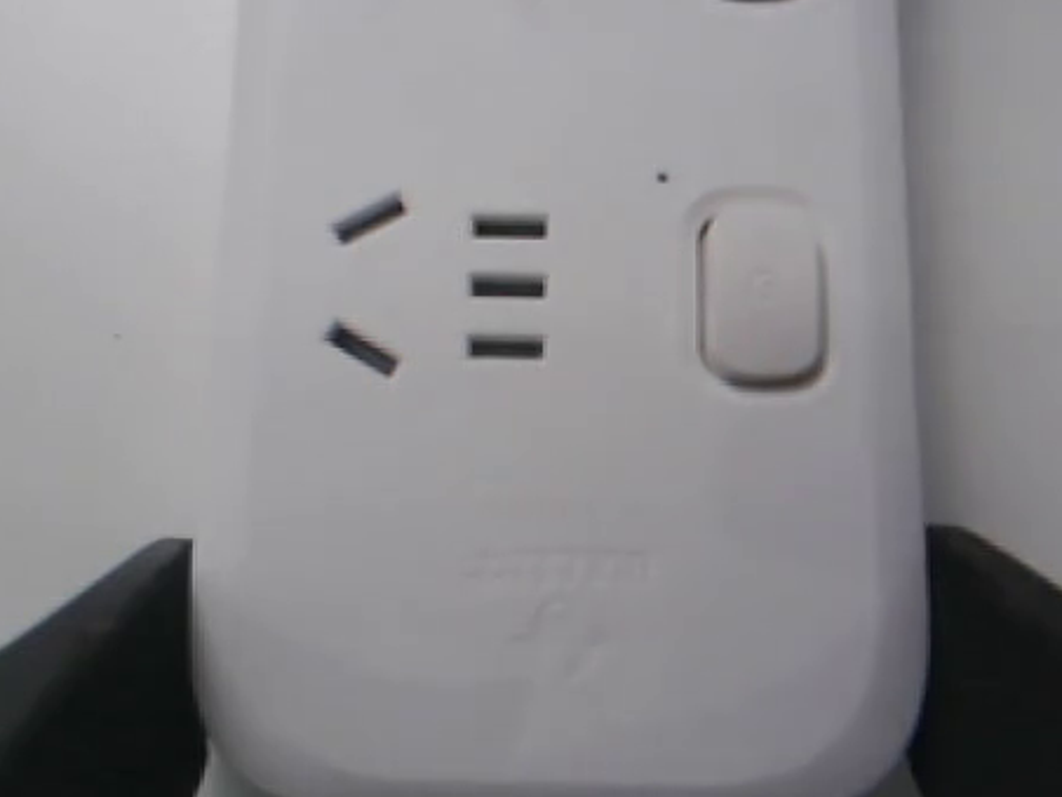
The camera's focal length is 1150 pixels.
<question>In a y-up frame laid over the photo, is the y component of the offset vector from the switch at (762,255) toward the power strip positive or negative?</question>
<answer>negative</answer>
<question>If you index the photo as a matrix with rows counted from the top, does the switch sit in a later row than the power strip?</question>
<answer>no</answer>
<question>Which direction, left or right, would you tug the switch to get it nearer the middle of the image?</question>
<answer>left</answer>
<question>Along the camera's left-right direction, which way would the switch have to move to get closer to the power strip: right or left?</question>
<answer>left</answer>
